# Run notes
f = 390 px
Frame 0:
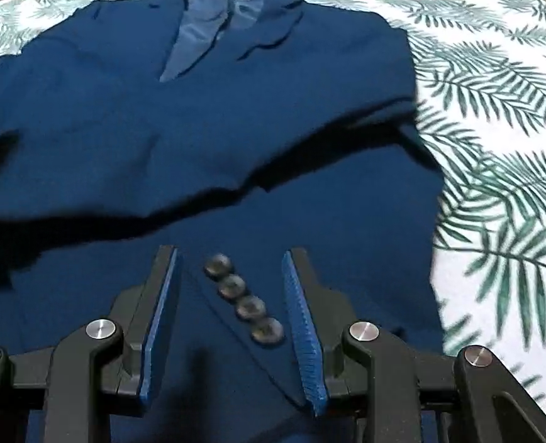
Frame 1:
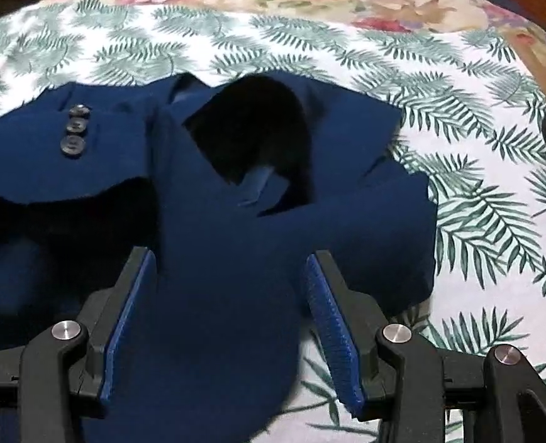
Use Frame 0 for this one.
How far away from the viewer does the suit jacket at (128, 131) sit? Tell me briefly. Looks like 23.4 cm.
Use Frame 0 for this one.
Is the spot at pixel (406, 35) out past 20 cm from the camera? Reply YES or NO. YES.
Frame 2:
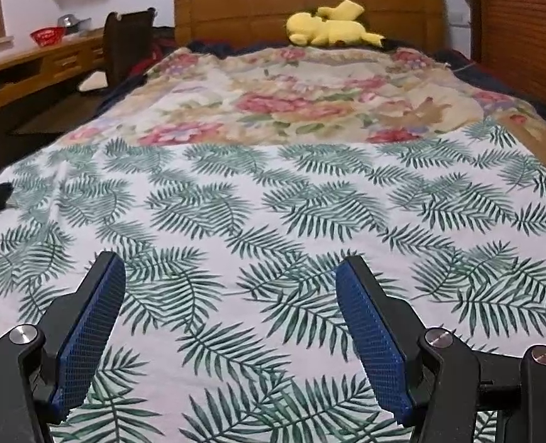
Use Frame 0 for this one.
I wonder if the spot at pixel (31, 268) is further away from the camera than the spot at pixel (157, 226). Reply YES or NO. NO.
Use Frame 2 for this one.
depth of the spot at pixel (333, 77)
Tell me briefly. Around 140.5 cm.
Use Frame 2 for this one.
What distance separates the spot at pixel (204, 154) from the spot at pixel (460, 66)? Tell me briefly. Somewhere around 120.2 cm.
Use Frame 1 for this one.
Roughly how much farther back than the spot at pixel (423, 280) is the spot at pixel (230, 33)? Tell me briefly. Roughly 38.3 cm.
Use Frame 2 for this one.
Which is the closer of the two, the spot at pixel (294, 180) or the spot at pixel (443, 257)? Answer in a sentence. The closer one is the spot at pixel (443, 257).
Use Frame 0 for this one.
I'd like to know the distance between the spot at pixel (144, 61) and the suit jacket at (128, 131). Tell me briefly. Estimated: 15.2 cm.
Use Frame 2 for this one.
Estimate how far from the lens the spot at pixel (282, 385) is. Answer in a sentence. The spot at pixel (282, 385) sits about 31.2 cm away.
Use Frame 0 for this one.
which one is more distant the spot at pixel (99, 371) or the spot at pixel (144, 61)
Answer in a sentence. The spot at pixel (144, 61) lies farther out.
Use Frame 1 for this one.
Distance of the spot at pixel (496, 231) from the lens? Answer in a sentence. It's 30.5 cm away.
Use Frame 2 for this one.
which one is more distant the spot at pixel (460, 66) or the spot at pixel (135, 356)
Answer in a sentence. The farther one is the spot at pixel (460, 66).
